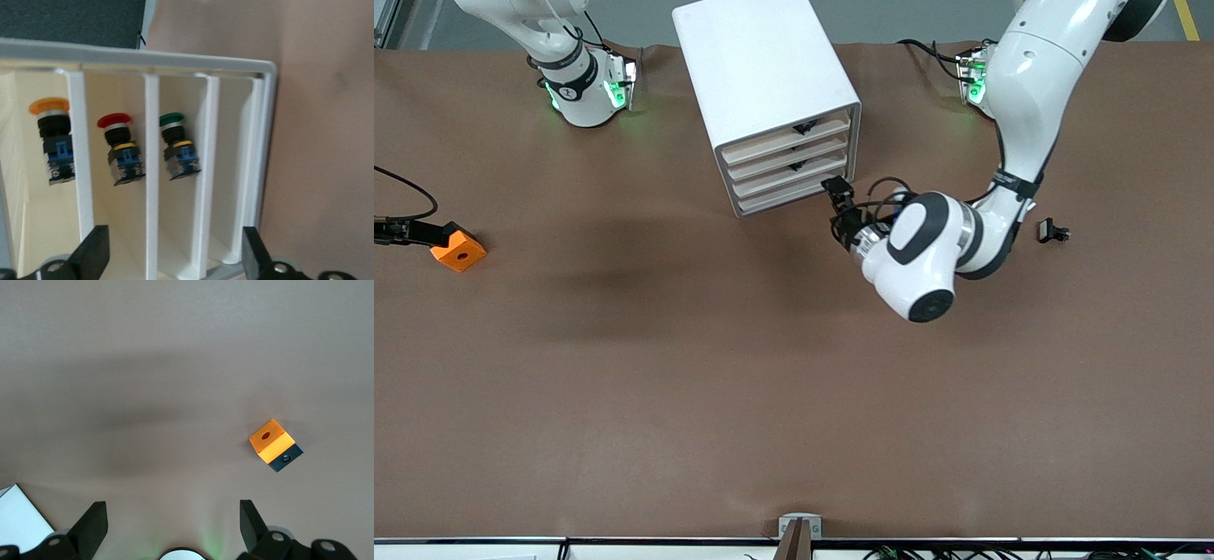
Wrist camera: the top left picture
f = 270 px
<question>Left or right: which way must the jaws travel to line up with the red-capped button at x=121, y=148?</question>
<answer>Relative to the gripper, the red-capped button at x=121, y=148 is on the left.</answer>
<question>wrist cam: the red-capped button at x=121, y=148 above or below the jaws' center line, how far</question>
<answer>Measured in the wrist cam image, the red-capped button at x=121, y=148's vertical distance from the end effector's aim line is 1.8 in up.</answer>
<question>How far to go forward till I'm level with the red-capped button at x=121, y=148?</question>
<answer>The axial distance from the jaws to the red-capped button at x=121, y=148 is 5.1 in.</answer>
